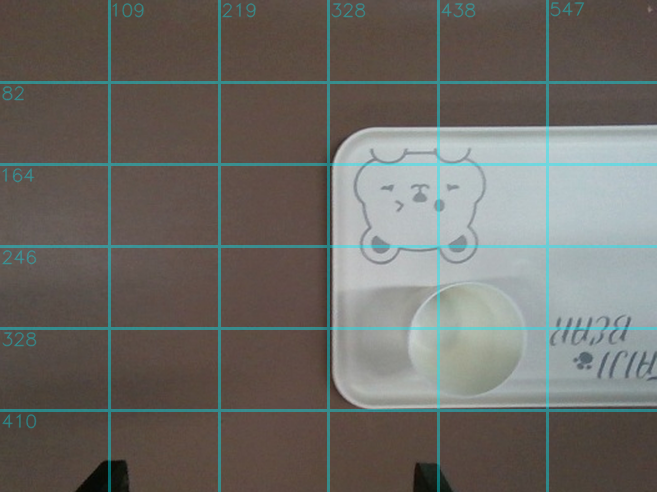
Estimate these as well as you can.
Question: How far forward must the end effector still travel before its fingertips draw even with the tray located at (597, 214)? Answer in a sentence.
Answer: It's 23.0 cm.

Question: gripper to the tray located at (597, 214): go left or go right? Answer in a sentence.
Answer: I'd say right.

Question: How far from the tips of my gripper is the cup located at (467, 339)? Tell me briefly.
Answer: 27.4 cm, roughly.

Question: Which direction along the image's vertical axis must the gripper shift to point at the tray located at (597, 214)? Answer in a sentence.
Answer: Go up.

